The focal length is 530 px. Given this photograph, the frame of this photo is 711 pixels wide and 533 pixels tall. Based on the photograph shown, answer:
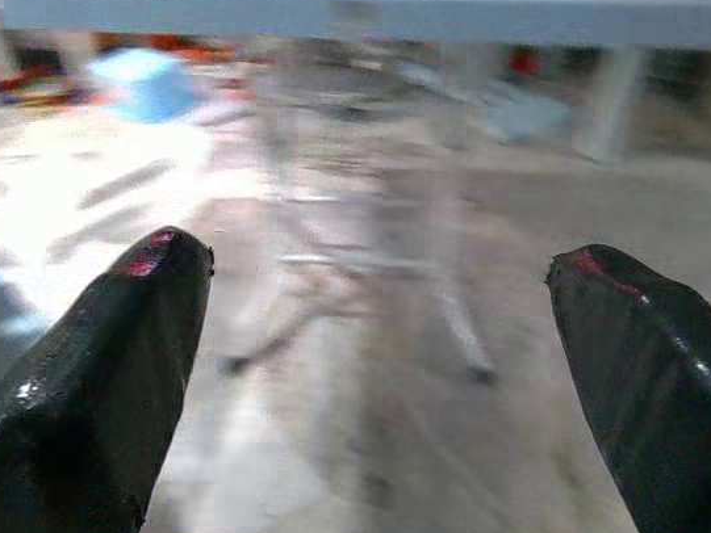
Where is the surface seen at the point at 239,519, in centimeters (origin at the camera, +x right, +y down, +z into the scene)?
(-18.5, 40.1, 85.6)

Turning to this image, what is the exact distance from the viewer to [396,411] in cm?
97.8

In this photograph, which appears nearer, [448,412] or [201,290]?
[201,290]

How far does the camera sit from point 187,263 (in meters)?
0.09

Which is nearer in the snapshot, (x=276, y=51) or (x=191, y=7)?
(x=191, y=7)

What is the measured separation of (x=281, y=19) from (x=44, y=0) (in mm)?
243

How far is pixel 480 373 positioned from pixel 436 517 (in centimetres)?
27.5

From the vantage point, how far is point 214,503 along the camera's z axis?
873 millimetres

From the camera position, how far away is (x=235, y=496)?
0.88 meters

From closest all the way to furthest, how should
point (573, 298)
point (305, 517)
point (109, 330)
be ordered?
point (109, 330), point (573, 298), point (305, 517)

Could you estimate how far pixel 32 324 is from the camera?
807mm

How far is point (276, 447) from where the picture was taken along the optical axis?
0.94 metres

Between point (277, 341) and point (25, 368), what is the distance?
1062 millimetres

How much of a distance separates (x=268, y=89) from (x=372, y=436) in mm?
647

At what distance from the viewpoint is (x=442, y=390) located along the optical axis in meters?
1.01

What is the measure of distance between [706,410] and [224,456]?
3.139ft

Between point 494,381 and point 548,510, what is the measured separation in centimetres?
23.4

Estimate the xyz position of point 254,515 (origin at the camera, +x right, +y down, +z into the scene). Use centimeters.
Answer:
(-16.2, 39.7, 86.1)

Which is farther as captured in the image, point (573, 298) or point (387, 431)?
point (387, 431)

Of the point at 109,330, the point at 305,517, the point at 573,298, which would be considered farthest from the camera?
the point at 305,517

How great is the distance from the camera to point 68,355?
0.200 feet

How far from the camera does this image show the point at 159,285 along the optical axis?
2.98 inches

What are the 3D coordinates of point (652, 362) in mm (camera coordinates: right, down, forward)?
(39, 13, 72)
